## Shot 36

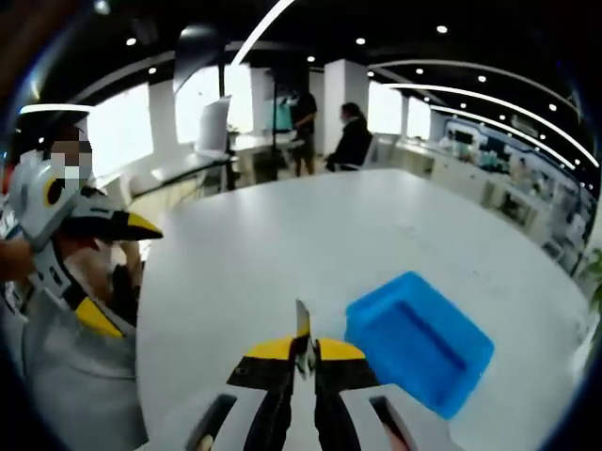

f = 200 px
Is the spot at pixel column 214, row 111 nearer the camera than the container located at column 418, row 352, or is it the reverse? the container located at column 418, row 352
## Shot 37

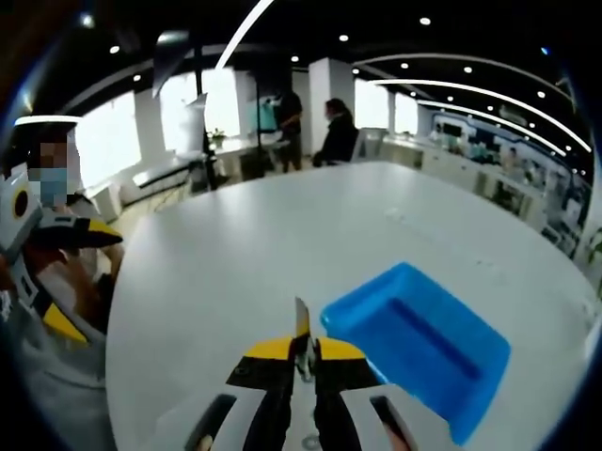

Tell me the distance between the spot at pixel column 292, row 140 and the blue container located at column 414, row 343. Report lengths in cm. 245.6 cm
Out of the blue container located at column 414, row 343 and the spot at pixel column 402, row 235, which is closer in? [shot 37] the blue container located at column 414, row 343
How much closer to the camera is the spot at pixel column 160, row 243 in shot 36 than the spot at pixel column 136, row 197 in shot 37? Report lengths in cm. 270.8 cm
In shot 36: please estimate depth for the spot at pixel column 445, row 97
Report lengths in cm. 312.3 cm
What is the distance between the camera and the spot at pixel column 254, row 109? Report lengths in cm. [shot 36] 339.9 cm
